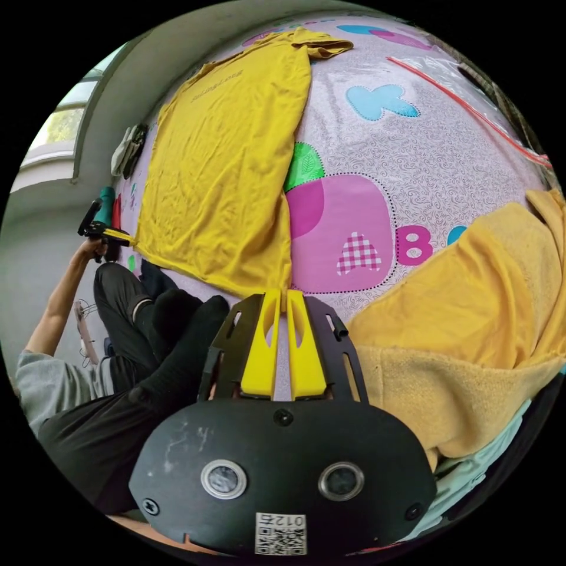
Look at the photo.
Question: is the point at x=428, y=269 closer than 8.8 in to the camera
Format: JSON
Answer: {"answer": true}

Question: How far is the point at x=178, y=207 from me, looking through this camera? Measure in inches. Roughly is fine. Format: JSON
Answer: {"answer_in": 13}

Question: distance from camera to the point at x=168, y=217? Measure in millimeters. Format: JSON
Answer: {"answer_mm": 361}

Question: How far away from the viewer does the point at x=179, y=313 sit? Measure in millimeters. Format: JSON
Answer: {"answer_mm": 280}

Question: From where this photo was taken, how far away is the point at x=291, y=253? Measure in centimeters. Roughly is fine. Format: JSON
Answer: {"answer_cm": 23}

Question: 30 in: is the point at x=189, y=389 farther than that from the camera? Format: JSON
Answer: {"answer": false}

